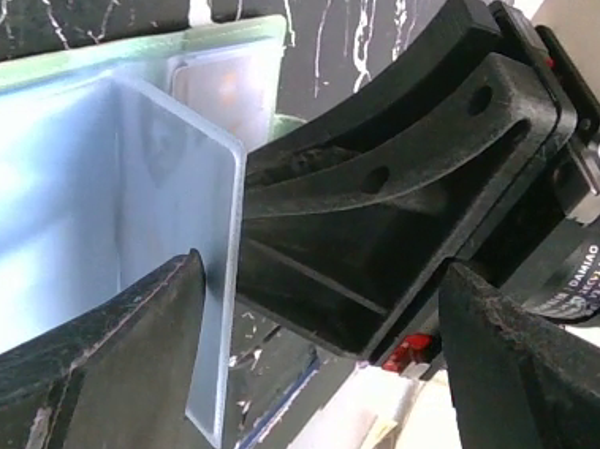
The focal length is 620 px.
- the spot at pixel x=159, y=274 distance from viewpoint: 133 mm
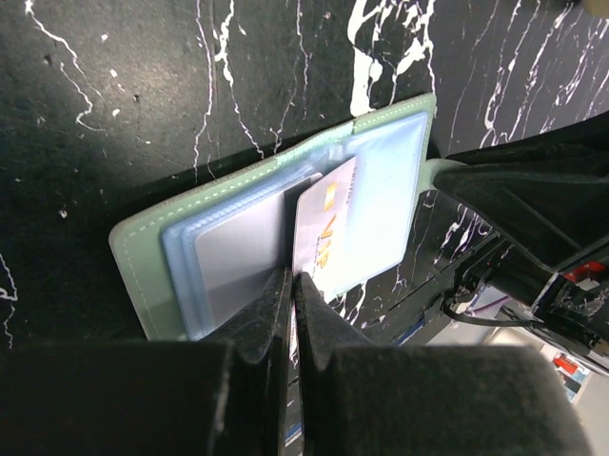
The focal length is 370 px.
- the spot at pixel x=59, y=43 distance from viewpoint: 77 mm
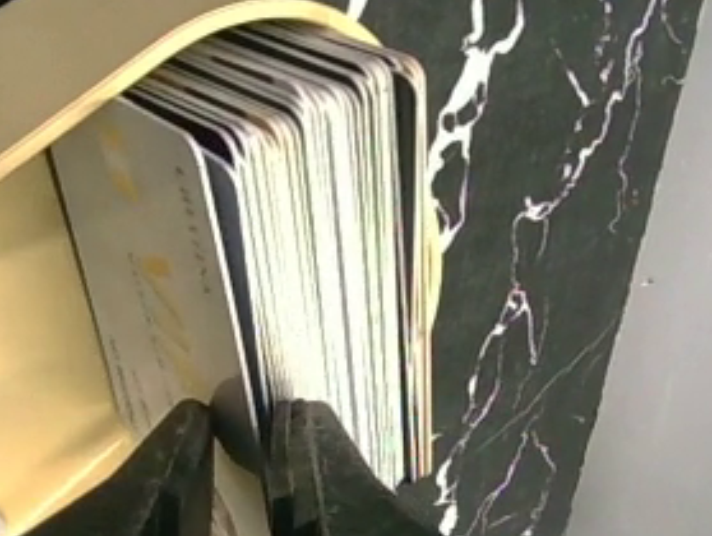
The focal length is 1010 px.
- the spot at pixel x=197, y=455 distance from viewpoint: 131 mm
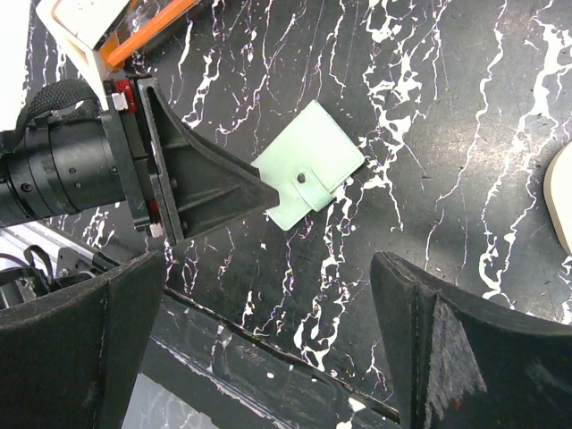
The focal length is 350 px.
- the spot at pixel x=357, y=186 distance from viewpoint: 318 mm
